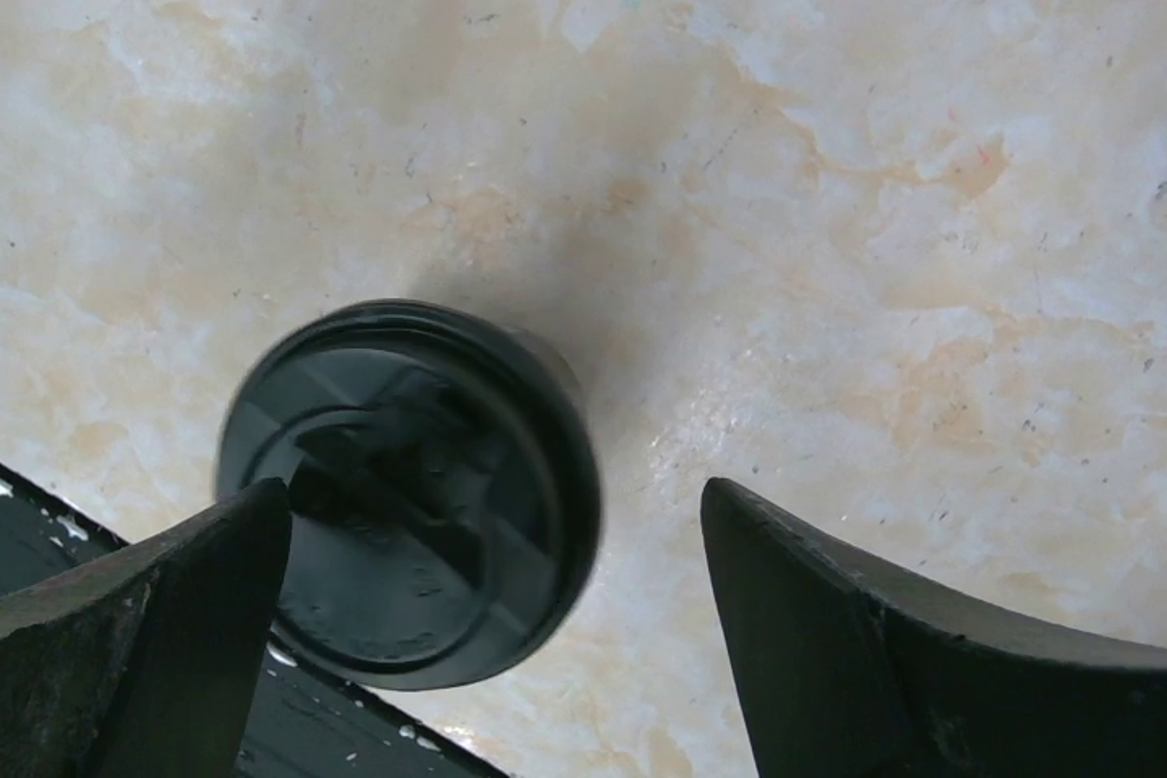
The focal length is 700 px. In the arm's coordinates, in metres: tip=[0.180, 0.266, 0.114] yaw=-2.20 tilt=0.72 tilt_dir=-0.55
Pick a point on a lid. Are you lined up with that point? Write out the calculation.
Lid: at (410, 422)
Spot straight below the gripper: (495, 490)
Error right in the image ~ -0.018 m
Error up in the image ~ 0.014 m
Image right, in the arm's axes = (cos(yaw), sin(yaw)) = (cos(-2.20), sin(-2.20)) = (-0.589, -0.808)
Image up, in the arm's axes = (-sin(yaw), cos(yaw)) = (0.808, -0.589)
Move = error right * image right + error up * image up = -0.018 * (-0.589, -0.808) + 0.014 * (0.808, -0.589) = (0.022, 0.006) m
New position = tip + move = (0.180, 0.266) + (0.022, 0.006) = (0.202, 0.272) m
Distance to move = sqrt(0.022**2 + 0.006**2) = 0.023 m
Lined up (within 0.02 m)? 0.023 >= 0.02, so no
